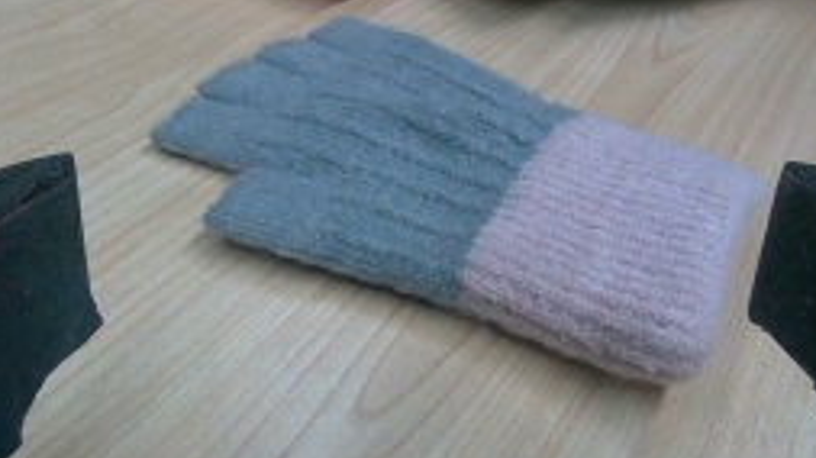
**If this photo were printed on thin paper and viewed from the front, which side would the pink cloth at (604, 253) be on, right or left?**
Right.

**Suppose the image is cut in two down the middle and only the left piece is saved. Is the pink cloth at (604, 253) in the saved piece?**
No.

